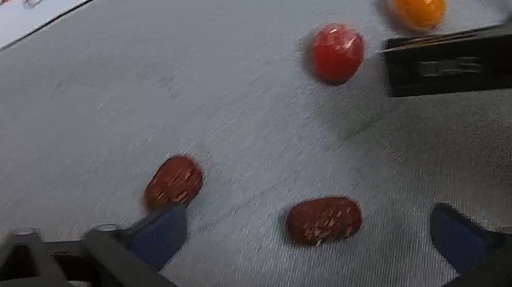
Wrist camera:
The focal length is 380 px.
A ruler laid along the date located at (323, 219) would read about 34 mm.
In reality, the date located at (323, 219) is 20 mm wide.
